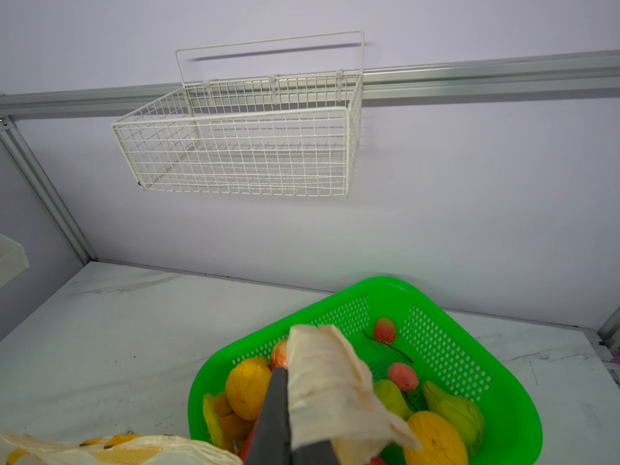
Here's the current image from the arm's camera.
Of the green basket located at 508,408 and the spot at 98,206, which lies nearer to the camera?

green basket located at 508,408

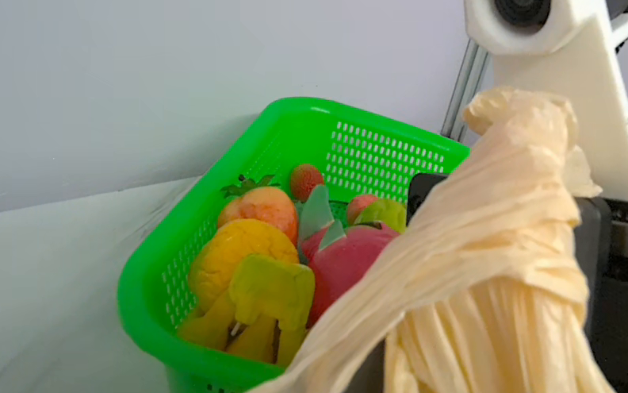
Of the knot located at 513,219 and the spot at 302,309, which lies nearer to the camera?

knot located at 513,219

